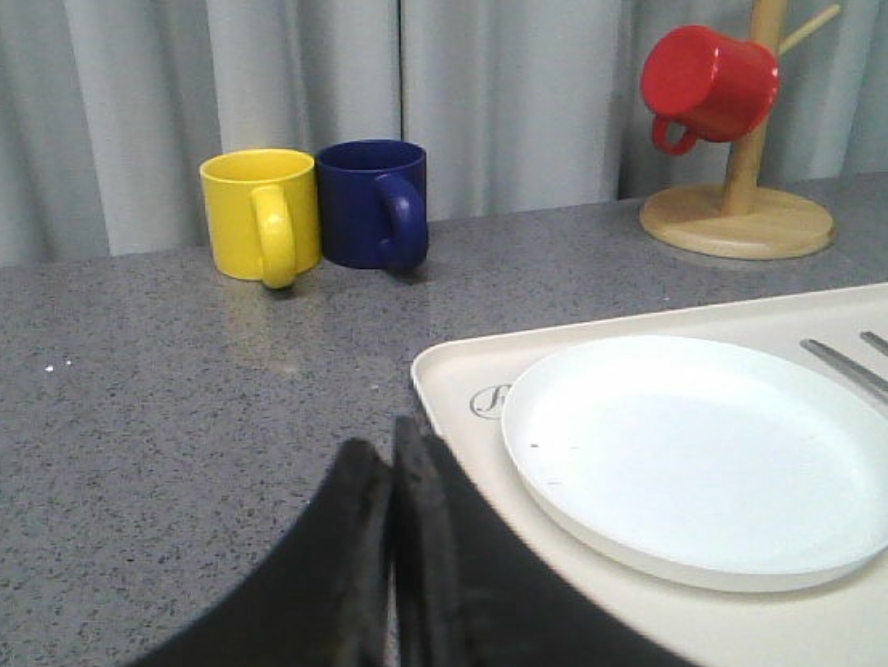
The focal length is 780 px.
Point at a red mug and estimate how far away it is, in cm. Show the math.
Location: (710, 82)
Endpoints: (698, 26), (724, 140)
Size in pixels = sqrt((724 - 698)^2 + (140 - 26)^2) = 117 px
Physical size: about 8.5 cm
Depth = focal length * physical size / size in pixels = 780 * 8.5 / 117 = 56.7 cm
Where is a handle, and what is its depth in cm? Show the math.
Location: (271, 214)
Endpoints: (269, 187), (281, 287)
Size in pixels = sqrt((281 - 269)^2 + (287 - 187)^2) = 101 px
Physical size: about 7.3 cm
Depth = focal length * physical size / size in pixels = 780 * 7.3 / 101 = 56.4 cm
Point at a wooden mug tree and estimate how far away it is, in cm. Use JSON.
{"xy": [731, 218], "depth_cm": 65.2}
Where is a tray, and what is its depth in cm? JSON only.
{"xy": [816, 651], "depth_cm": 29.2}
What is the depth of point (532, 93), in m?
0.680
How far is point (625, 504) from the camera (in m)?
0.367
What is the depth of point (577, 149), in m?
0.706
